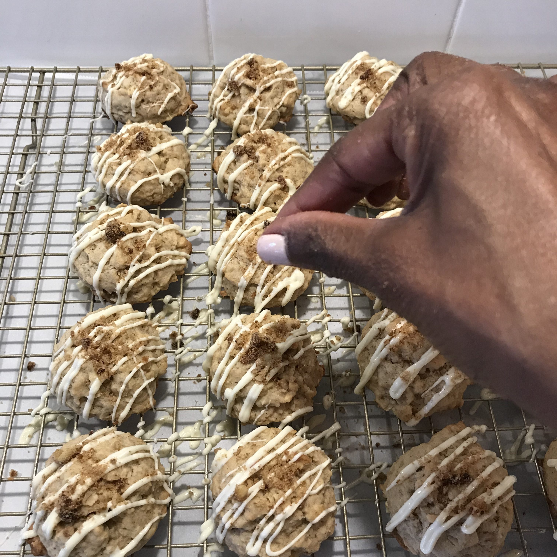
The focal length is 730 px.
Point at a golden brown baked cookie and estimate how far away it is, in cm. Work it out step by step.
Pixel: (130, 254)
Opposite edges: (69, 261), (191, 247)
Size in pixels = sqrt((191 - 69)**2 + (261 - 247)**2) = 123 px
Real size ~ 6.0 cm
Depth = focal length * real size / size in pixels = 730 * 6.0 / 123 = 35.6 cm
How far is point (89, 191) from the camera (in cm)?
40.0
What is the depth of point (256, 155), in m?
0.39
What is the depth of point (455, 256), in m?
0.22
